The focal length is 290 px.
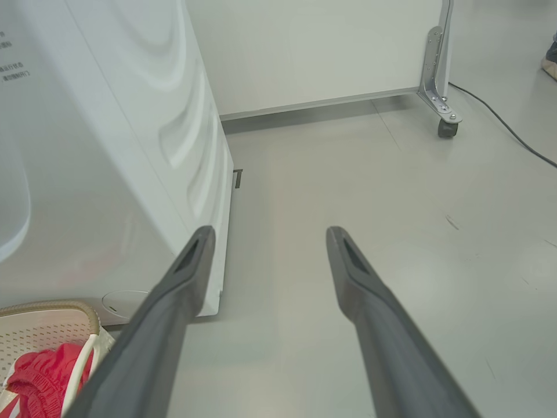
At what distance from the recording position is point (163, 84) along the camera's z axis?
0.378 metres

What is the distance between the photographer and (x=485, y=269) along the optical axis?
1.615 feet

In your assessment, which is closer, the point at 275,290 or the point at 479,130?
the point at 275,290

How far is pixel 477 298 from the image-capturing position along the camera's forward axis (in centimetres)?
45.6

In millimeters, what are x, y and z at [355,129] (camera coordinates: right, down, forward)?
(221, -236, 876)

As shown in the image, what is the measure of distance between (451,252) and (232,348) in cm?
41.8

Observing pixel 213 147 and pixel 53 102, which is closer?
pixel 53 102

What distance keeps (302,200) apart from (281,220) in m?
0.076

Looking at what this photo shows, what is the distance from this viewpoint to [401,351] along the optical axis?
6.3 centimetres

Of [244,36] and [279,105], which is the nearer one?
[244,36]

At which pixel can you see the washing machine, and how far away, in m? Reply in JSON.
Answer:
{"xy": [119, 145], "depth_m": 0.250}

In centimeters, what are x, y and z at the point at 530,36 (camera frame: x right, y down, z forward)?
(102.9, -70.5, 123.0)

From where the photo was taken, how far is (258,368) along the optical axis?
41.2 cm

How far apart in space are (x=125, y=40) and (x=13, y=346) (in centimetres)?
48.1

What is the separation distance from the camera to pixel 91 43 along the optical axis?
0.230m

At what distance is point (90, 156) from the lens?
23.3 centimetres

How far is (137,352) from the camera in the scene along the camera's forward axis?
5.8cm

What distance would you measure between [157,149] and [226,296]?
29.9 centimetres
